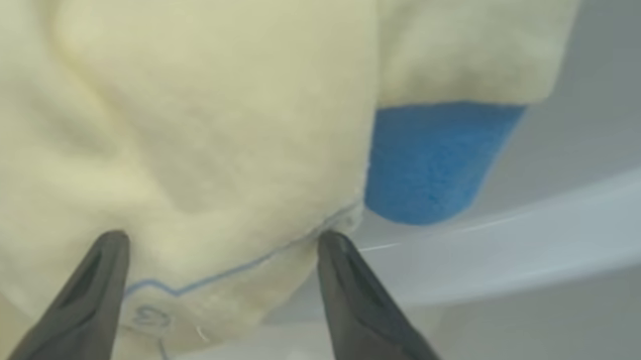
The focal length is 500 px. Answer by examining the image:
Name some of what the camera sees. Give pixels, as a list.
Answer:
- clothes (64, 85)

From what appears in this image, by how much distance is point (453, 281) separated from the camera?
15.7cm

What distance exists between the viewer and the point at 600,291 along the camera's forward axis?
0.16 metres

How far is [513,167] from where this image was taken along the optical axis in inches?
5.23

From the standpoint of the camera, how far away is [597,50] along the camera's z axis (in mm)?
106

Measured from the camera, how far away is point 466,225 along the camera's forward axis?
0.493ft

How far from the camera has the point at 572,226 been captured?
142 mm

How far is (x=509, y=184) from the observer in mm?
137
